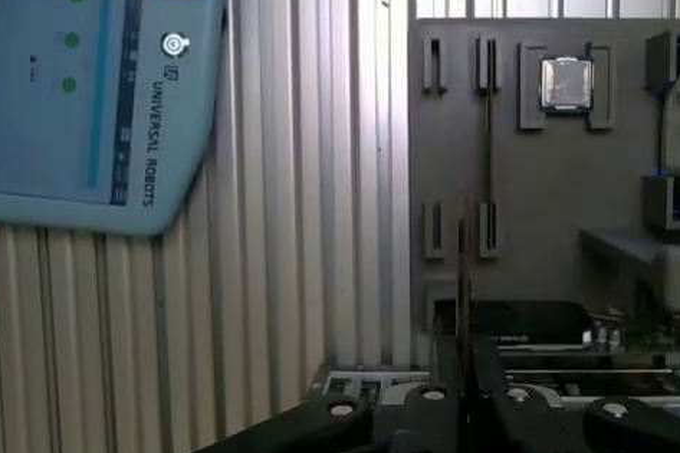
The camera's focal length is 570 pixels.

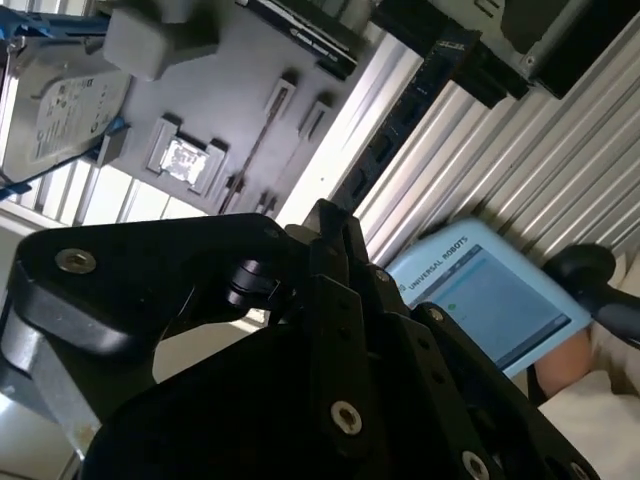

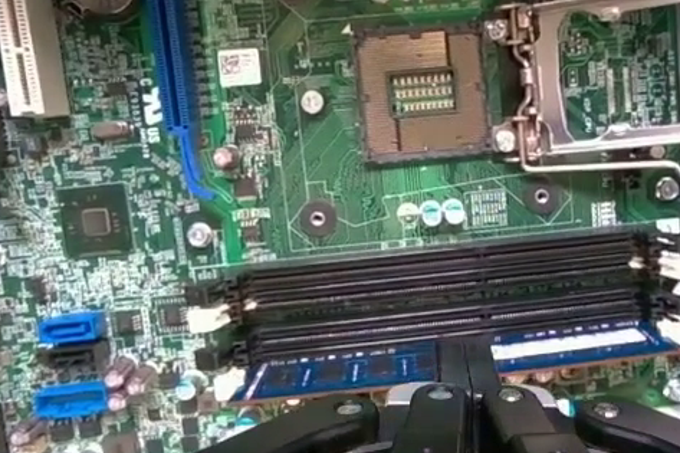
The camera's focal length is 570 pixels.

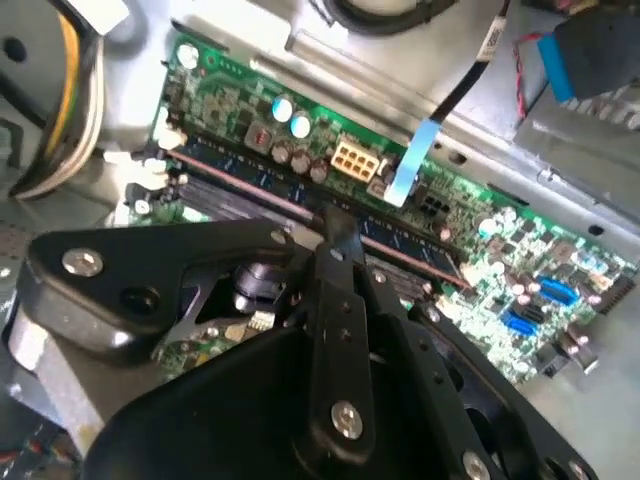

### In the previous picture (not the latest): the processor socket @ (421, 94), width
approx. 4.0 centimetres

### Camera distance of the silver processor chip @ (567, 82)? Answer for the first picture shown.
approx. 37.3 centimetres

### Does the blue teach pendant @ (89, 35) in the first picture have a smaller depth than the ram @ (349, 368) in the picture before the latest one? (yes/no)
no

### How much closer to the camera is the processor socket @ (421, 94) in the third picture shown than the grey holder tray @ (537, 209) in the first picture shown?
20.7 centimetres

